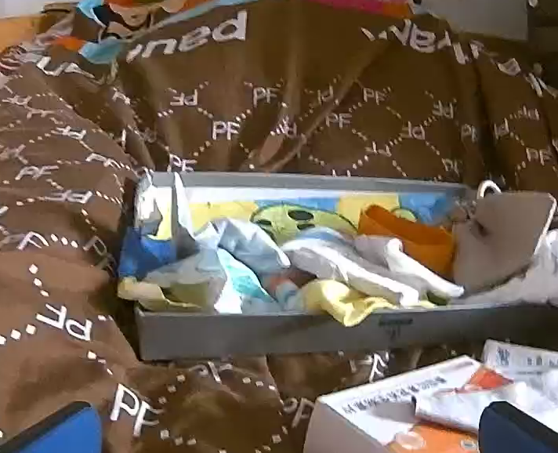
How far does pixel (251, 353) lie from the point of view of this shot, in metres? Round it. Approximately 0.38 meters.
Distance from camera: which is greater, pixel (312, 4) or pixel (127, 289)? Pixel (312, 4).
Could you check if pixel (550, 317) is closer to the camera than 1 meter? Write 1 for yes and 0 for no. 1
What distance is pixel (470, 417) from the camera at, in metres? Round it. Approximately 0.26 meters.
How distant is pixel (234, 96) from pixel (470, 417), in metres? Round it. Approximately 0.56 meters.
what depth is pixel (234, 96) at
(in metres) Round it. Approximately 0.74 meters.
